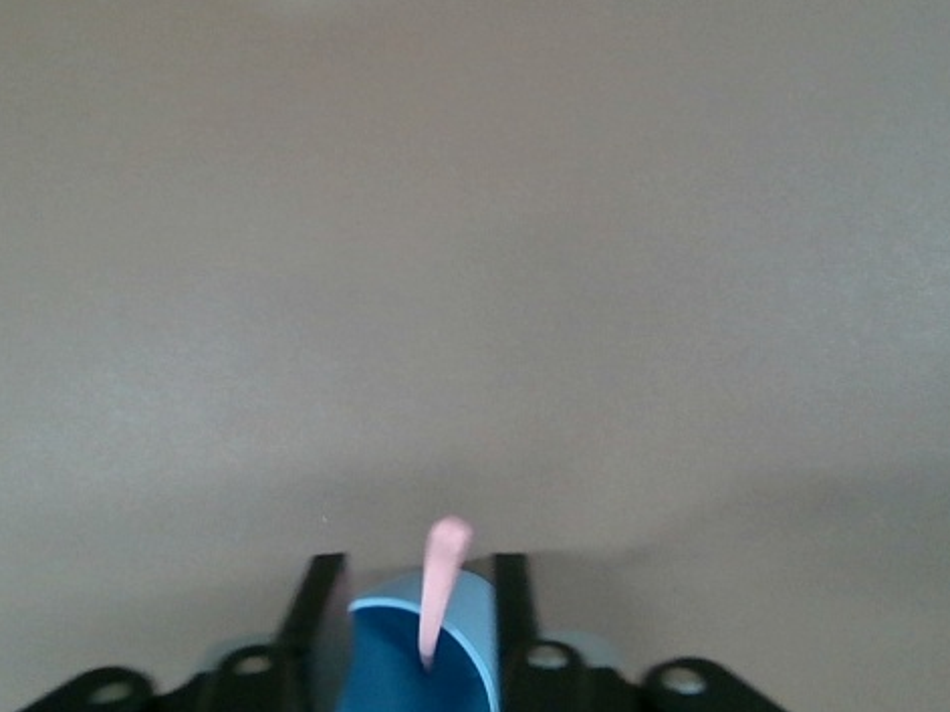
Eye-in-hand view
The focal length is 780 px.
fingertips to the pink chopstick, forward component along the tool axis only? Close to 0.087 m.
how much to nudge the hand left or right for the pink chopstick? 0.001 m right, more or less.
